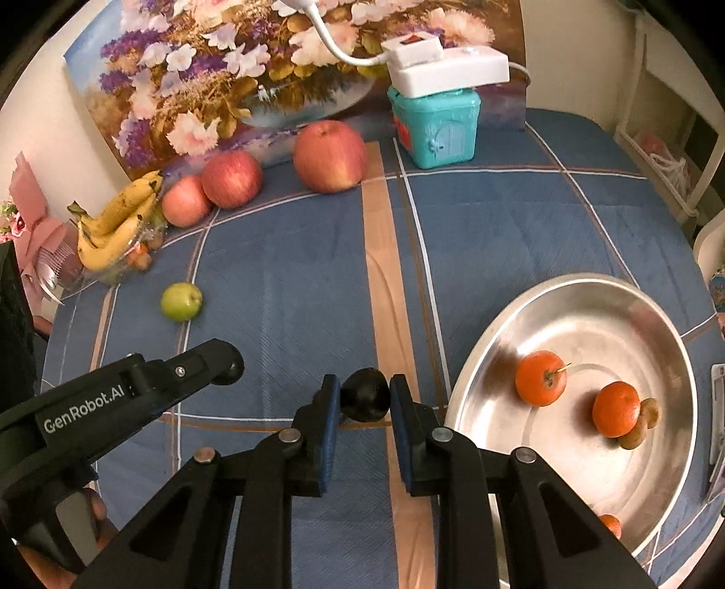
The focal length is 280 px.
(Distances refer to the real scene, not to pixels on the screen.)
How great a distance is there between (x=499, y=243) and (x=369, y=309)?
0.390 ft

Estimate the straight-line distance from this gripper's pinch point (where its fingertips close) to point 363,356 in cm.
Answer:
6.3

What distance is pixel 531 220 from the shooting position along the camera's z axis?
20.5 cm

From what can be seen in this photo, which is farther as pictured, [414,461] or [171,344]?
[171,344]

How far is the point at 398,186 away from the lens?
24.9cm

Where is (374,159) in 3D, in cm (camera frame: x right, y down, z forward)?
(1.5, -17.1, 28.1)

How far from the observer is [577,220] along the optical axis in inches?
7.76

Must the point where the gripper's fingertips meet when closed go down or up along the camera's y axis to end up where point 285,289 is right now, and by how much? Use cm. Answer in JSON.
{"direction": "up", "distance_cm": 5.5}

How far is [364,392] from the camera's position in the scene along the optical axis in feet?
0.39

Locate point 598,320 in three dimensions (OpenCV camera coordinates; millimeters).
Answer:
(181, 7, 156)

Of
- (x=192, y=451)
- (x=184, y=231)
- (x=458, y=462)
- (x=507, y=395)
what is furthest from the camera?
(x=184, y=231)

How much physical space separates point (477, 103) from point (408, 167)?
4.09 inches

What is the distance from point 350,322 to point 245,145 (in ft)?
0.91

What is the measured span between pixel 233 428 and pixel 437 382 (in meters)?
0.16

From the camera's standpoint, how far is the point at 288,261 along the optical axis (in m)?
0.24

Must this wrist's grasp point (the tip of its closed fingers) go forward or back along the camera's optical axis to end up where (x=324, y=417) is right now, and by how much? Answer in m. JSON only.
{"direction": "back", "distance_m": 0.042}

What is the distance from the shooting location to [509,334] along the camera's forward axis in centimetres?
15.6

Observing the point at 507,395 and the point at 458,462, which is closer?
the point at 458,462

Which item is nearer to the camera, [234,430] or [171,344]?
[234,430]

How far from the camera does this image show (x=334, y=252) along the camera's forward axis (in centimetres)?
22.9

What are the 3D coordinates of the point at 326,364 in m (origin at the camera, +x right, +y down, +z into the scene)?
(-0.025, 0.038, 0.196)

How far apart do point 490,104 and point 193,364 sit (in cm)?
39.0

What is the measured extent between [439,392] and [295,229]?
0.19m

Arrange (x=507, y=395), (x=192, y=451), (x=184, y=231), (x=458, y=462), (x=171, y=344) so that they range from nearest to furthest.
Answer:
1. (x=458, y=462)
2. (x=507, y=395)
3. (x=192, y=451)
4. (x=171, y=344)
5. (x=184, y=231)

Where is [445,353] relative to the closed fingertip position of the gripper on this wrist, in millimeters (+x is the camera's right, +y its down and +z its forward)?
(56, -8, 52)

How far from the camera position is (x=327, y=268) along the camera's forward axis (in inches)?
8.82

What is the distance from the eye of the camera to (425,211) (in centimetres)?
22.8
